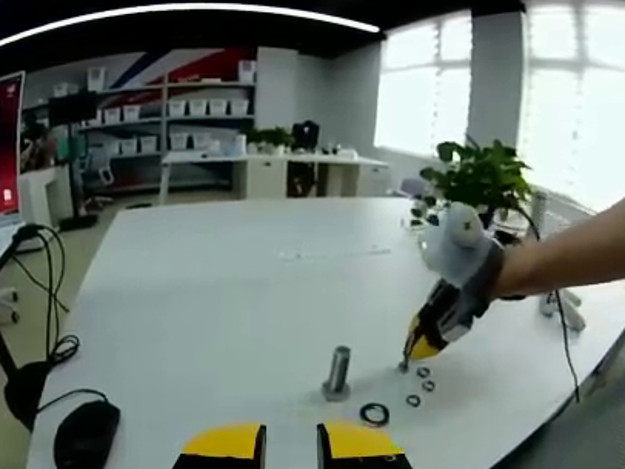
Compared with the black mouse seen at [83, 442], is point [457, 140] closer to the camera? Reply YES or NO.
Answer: NO
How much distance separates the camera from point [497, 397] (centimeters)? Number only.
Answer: 35.3
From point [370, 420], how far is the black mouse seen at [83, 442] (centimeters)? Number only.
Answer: 31.2
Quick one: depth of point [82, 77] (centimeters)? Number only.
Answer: 445.0
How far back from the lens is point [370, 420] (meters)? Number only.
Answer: 0.321
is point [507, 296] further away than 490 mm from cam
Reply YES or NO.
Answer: NO
